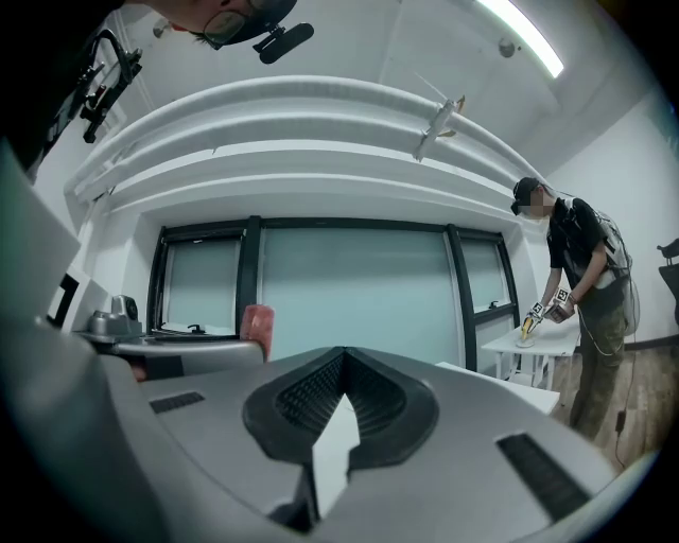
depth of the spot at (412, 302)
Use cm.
114.1 centimeters
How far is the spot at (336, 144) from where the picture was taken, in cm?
80.9 centimeters
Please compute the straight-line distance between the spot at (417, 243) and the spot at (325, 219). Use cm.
78.5 centimeters
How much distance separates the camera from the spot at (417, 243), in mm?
1270 millimeters
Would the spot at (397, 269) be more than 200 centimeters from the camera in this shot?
no
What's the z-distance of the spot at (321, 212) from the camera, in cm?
108.3 centimeters
